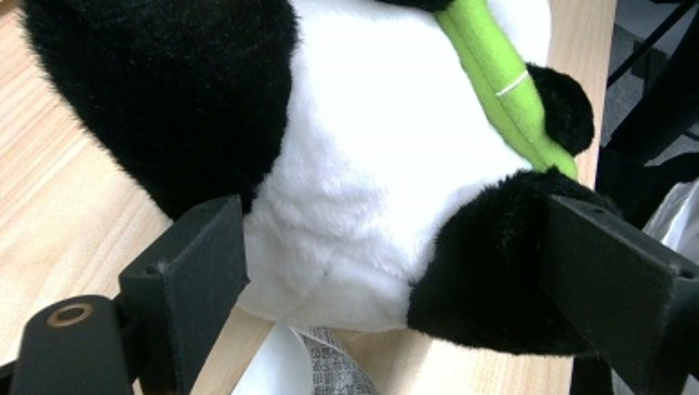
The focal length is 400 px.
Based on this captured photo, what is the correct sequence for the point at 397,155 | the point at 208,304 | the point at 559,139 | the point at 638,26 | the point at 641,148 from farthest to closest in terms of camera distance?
the point at 638,26 → the point at 641,148 → the point at 559,139 → the point at 397,155 → the point at 208,304

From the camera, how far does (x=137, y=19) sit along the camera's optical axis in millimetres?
70

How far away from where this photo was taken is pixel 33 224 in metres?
0.18

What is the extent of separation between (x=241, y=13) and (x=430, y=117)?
56mm

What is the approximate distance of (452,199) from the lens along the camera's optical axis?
109 mm

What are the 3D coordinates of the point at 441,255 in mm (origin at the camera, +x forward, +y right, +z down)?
(106, 25, 16)

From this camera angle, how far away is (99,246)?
0.18 m

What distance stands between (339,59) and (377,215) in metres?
0.04

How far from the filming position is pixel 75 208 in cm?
18.5

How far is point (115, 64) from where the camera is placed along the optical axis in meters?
0.07

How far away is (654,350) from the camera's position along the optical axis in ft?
0.19

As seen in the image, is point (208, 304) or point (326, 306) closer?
point (208, 304)

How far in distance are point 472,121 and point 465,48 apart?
2.2cm

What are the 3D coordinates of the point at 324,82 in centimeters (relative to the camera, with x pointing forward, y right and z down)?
(9.9, -0.6, -2.9)

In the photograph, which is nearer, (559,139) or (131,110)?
(131,110)

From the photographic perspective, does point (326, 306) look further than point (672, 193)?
No

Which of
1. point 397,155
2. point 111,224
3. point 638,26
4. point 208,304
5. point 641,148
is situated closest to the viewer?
point 208,304

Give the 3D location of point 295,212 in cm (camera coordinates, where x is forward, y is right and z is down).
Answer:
(10.9, -1.5, 0.4)

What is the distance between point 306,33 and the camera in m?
0.10

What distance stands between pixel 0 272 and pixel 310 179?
0.16m

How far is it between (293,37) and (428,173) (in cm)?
4.9

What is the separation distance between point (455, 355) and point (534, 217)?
11.5cm

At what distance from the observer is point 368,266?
11.1cm
